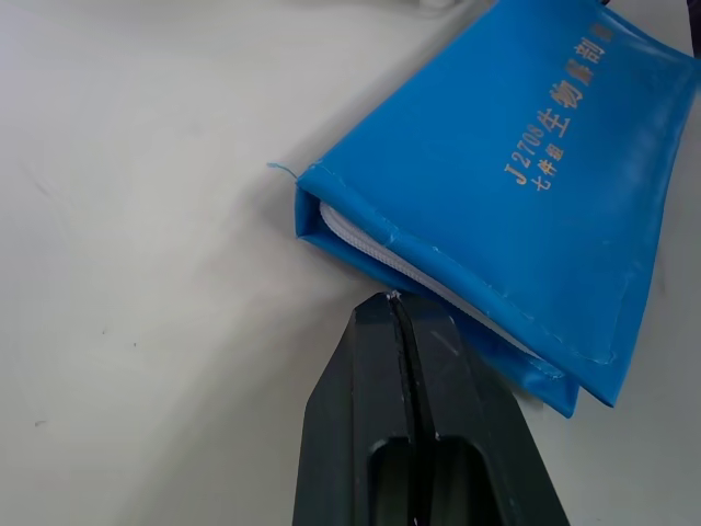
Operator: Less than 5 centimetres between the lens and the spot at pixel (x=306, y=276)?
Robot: no
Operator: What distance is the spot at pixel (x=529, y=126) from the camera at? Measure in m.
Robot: approximately 0.120 metres
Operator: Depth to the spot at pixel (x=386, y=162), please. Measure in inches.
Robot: approximately 3.8 inches
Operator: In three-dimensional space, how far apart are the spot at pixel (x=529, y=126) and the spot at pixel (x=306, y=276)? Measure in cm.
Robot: approximately 7.4 centimetres
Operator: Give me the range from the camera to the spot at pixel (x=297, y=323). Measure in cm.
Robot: approximately 10.3 centimetres
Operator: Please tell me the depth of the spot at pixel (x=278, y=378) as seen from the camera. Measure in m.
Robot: approximately 0.096 metres
